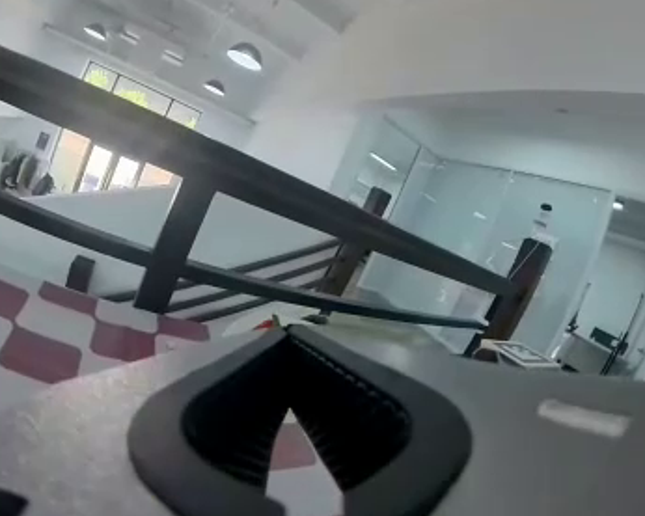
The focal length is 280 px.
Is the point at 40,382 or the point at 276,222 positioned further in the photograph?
the point at 276,222

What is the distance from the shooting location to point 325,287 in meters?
2.919

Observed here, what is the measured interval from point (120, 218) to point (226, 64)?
5719 mm

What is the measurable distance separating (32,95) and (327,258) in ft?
8.650

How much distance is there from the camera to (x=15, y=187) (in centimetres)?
434.0

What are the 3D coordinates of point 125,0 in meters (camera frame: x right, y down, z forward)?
(-4.416, -5.778, 3.769)

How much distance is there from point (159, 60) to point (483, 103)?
6.673 m

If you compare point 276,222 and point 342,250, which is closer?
point 276,222

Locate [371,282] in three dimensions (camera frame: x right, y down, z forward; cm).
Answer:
(84.6, 42.2, 495.5)

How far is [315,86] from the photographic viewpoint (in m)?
4.167

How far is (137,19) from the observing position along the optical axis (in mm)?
4063

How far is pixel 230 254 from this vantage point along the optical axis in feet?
7.259

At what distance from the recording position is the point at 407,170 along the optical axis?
4.680m

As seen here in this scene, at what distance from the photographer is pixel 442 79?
2184 millimetres

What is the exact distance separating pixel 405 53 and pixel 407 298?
11.682ft

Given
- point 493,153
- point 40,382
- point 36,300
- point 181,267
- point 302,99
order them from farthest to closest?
point 302,99 → point 493,153 → point 181,267 → point 36,300 → point 40,382

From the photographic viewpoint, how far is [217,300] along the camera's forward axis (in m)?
2.195

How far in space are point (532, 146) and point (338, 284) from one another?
10.486 ft

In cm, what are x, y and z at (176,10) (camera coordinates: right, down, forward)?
(-314.2, -543.3, 417.8)

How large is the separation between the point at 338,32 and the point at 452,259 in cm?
483.9

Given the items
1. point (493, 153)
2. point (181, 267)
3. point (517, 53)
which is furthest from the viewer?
point (493, 153)

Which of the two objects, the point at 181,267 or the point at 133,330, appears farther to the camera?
the point at 181,267

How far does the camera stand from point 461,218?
4.208m
